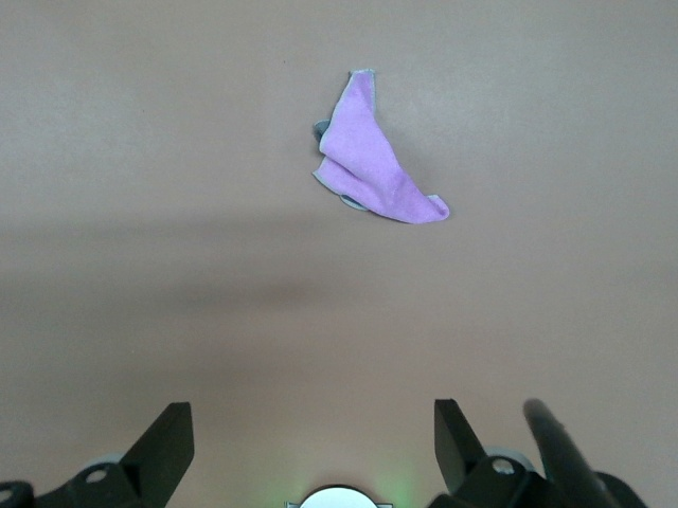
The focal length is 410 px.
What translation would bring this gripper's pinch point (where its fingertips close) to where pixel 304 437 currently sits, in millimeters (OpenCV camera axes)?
(-51, 242, 512)

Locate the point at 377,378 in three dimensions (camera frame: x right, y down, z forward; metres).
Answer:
(0.057, 0.194, 0.647)

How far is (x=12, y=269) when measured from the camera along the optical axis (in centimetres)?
61.8

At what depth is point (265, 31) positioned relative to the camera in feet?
1.757

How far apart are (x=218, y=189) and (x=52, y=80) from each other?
26.5cm

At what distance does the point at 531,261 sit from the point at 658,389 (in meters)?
0.305

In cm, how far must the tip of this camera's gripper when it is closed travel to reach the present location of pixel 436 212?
45.1

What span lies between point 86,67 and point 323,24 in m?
0.326

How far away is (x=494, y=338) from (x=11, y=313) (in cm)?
75.1

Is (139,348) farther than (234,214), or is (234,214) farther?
(139,348)

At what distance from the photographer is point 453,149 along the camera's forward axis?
0.566 metres

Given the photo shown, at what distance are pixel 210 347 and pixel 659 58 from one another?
0.746m

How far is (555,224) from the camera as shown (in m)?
0.585

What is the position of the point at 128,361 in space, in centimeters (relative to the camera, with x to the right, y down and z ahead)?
(-33.9, 16.9, 64.9)

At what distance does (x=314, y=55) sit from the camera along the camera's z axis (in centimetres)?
54.2

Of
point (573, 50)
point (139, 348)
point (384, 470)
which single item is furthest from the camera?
point (384, 470)

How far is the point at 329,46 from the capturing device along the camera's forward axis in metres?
0.539

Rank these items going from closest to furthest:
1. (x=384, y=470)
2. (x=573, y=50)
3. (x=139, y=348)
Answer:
(x=573, y=50), (x=139, y=348), (x=384, y=470)

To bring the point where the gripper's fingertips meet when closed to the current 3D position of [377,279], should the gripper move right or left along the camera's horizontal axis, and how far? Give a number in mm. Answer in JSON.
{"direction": "right", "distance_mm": 64}

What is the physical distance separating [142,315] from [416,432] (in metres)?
0.476

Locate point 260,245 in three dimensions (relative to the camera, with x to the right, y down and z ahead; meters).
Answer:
(-0.120, -0.016, 0.602)

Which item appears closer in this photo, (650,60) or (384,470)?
(650,60)

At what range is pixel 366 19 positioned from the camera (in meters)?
0.530

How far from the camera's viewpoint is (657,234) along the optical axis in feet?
1.914

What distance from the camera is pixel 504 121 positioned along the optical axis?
0.554 metres

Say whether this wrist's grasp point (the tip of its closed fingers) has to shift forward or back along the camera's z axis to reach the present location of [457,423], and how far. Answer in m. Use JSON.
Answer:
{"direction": "back", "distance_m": 0.037}
